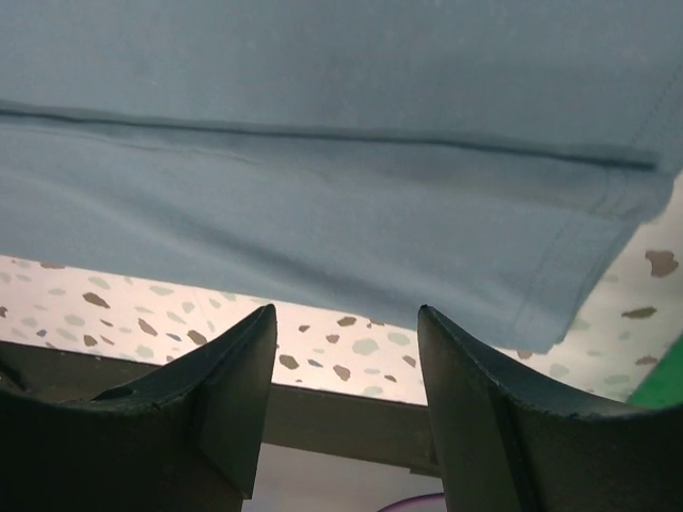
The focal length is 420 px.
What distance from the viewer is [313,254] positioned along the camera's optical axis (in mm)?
230

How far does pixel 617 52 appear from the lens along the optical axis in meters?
0.137

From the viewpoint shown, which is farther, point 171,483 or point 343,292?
point 343,292

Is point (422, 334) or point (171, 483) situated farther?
point (422, 334)

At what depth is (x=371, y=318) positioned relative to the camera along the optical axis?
259 millimetres

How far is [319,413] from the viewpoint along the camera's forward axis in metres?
0.357

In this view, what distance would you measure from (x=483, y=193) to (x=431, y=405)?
0.331 feet

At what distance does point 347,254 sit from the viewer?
0.738ft

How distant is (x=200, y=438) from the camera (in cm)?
7.2

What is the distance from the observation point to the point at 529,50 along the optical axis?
5.57 inches

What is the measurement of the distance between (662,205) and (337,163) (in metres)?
0.136

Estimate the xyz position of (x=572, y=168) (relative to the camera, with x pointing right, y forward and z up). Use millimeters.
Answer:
(87, 162, 37)

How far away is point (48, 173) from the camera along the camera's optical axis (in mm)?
223

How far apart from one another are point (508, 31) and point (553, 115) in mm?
36

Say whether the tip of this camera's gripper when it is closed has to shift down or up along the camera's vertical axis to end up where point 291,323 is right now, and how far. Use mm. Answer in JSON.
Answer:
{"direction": "down", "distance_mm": 23}

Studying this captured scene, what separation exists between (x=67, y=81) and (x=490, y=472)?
218 mm

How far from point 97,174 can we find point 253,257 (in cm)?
9.1

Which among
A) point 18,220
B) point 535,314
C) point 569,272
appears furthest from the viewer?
point 18,220

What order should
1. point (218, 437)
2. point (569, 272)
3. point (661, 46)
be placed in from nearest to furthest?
point (218, 437), point (661, 46), point (569, 272)

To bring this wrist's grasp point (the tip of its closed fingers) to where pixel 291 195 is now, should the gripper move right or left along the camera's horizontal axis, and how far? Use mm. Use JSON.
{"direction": "left", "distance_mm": 27}

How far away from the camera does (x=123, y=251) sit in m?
0.256

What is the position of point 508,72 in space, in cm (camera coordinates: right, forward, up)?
(5.6, 14.7, 6.7)

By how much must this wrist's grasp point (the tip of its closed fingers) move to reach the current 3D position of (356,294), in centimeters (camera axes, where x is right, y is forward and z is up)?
(0.5, 9.7, -0.1)

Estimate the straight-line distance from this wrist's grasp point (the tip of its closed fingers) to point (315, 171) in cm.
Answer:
7.4

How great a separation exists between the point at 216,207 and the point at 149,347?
180 millimetres

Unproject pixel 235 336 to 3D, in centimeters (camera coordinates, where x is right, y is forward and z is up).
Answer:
(-2.9, 10.8, -1.9)
